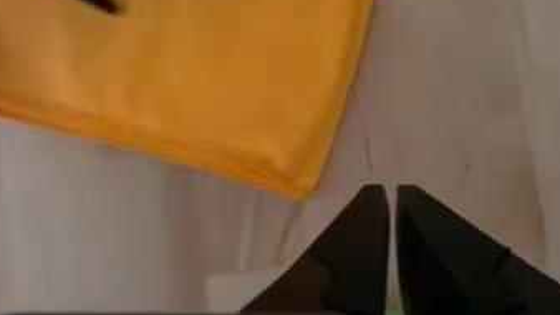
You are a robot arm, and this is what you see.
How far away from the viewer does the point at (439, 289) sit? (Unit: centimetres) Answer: Roughly 7.4 centimetres.
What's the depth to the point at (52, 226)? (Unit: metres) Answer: Roughly 0.244 metres.
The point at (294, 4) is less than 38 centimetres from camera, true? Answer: Yep.
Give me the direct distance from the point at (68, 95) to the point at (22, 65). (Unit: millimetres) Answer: Roughly 26 millimetres.
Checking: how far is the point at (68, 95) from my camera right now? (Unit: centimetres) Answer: Roughly 24.3 centimetres.
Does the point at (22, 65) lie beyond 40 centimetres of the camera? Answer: Nope.
